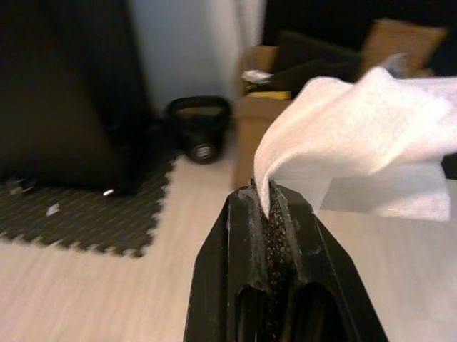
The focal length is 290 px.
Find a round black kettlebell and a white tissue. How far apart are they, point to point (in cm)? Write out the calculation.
Round black kettlebell: at (198, 117), depth ≈ 90.5 cm
White tissue: at (341, 130), depth ≈ 8.4 cm
Offset across the image ≈ 19.4 cm
Depth offset = 90.5 - 8.4 = 82.1 cm
Total distance = sqrt(offset across the image^2 + depth offset^2) = sqrt(19.4^2 + 82.1^2) = 84.4 cm
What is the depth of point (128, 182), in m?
0.849
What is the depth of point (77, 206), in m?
0.870
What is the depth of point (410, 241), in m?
0.863
